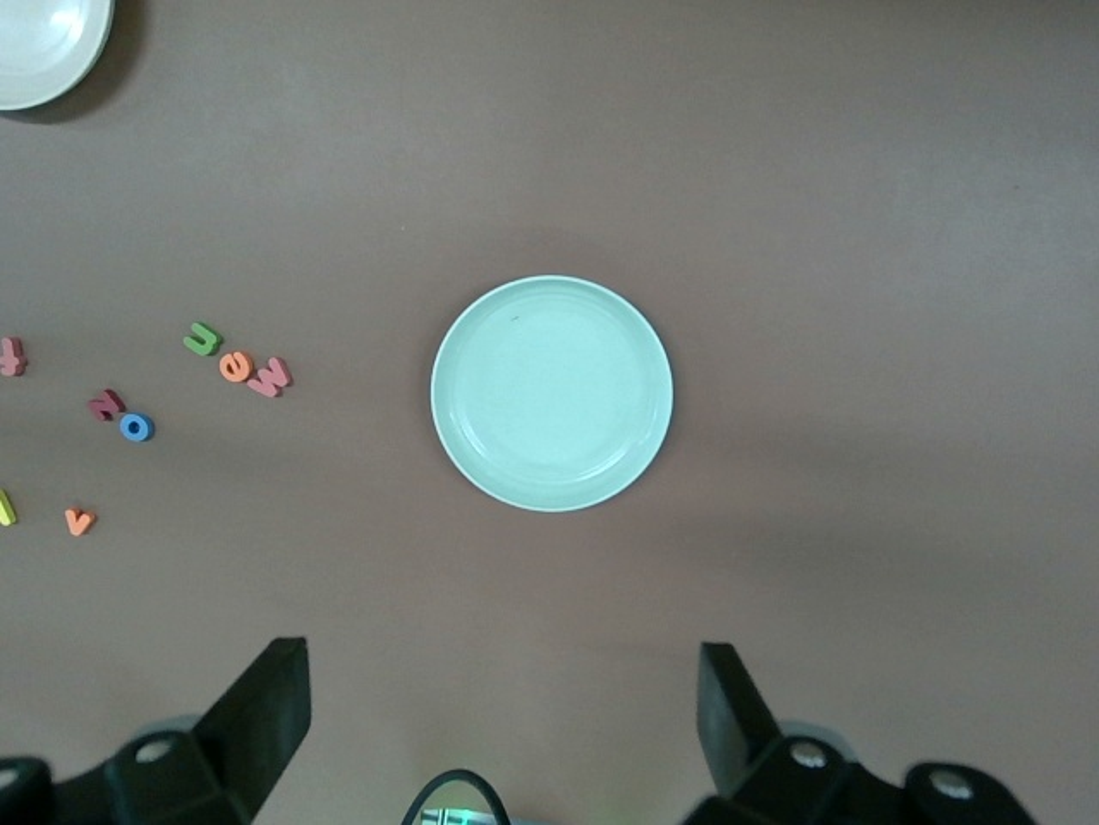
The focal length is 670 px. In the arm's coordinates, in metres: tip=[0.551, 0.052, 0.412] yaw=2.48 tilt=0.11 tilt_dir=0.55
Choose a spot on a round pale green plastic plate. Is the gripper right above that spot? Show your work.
Round pale green plastic plate: at (552, 378)
Where the gripper would land: (554, 381)
Offset right in the image: about -0.003 m
Offset up in the image: about 0.002 m
Image right, in the arm's axes = (cos(yaw), sin(yaw)) = (cos(2.48), sin(2.48)) = (-0.789, 0.614)
Image up, in the arm's axes = (-sin(yaw), cos(yaw)) = (-0.614, -0.789)
Move = offset right * image right + offset up * image up = -0.003 * (-0.789, 0.614) + 0.002 * (-0.614, -0.789) = (0.001, -0.003) m
New position = tip + move = (0.551, 0.052) + (0.001, -0.003) = (0.552, 0.049) m
Length of the move = sqrt(0.001^2 + (-0.003)^2) = 0.003 m
Lined up (within 0.02 m)? 0.003 < 0.02, so yes
